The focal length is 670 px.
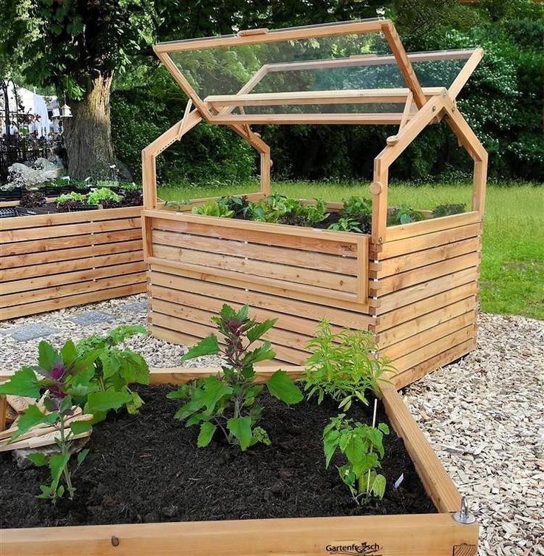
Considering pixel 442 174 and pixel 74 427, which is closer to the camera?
pixel 74 427

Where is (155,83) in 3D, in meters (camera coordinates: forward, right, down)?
(16.56, -2.87, -4.79)

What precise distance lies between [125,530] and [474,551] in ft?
3.05

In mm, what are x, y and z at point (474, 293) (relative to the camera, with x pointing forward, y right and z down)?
(5309, 1606, 120)

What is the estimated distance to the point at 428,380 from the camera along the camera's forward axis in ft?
16.0

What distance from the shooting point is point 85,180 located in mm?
9234

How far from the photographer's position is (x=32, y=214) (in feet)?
21.8

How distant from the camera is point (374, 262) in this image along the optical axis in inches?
167

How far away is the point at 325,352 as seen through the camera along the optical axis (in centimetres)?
277

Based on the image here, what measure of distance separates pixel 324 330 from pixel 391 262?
147 cm

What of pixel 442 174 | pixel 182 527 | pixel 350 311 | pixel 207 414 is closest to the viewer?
pixel 182 527

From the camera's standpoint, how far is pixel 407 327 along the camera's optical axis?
182 inches

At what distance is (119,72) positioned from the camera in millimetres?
11102

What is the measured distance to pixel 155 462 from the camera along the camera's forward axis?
2256mm

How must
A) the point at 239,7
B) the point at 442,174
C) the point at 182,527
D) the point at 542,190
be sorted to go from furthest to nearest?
1. the point at 442,174
2. the point at 542,190
3. the point at 239,7
4. the point at 182,527

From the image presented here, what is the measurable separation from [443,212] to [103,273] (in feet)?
12.1

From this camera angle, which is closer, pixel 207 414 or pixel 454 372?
pixel 207 414

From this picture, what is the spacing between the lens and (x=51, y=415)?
6.38ft

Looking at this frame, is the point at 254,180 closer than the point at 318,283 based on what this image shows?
No

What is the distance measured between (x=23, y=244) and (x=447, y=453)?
4.49 metres

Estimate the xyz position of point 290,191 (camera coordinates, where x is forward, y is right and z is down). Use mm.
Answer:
(13352, 361, -1729)

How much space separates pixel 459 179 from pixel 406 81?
13342mm

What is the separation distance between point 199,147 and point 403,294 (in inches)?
495
